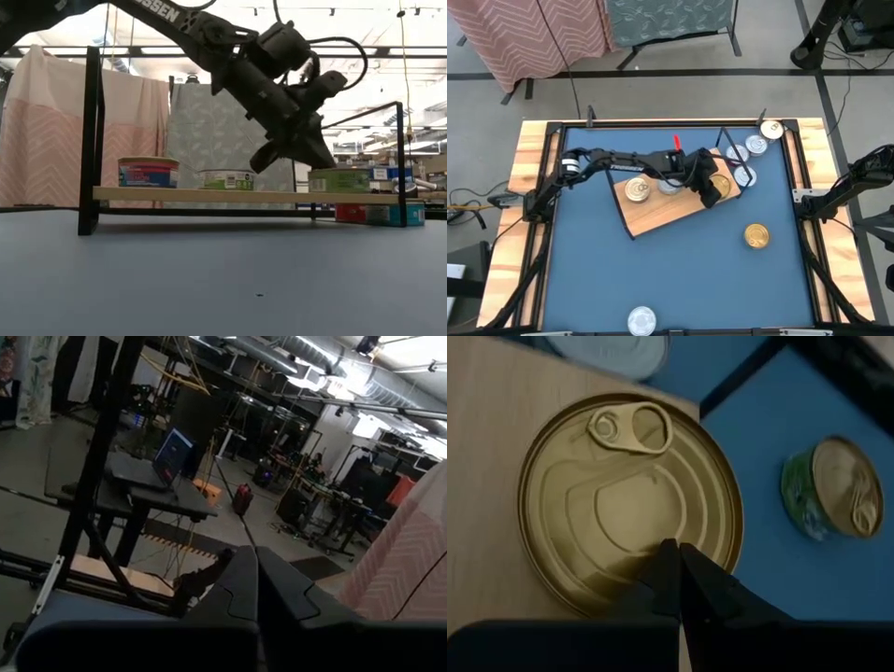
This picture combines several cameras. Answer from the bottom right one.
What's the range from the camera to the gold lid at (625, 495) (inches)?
Seen from the camera, the gold lid at (625, 495) lies at a depth of 4.4 in.
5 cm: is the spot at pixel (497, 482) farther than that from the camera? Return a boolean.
True
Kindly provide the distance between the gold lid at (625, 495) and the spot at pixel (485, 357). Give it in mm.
Going straight from the gold lid at (625, 495) to the spot at pixel (485, 357) covers 93 mm.
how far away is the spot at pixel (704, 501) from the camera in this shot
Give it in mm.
From the lens, the spot at pixel (704, 501) is about 125 mm away.
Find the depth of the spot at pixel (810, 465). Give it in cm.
The spot at pixel (810, 465) lies at roughly 24.0 cm from the camera.
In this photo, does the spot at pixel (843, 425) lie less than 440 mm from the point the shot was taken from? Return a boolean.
True
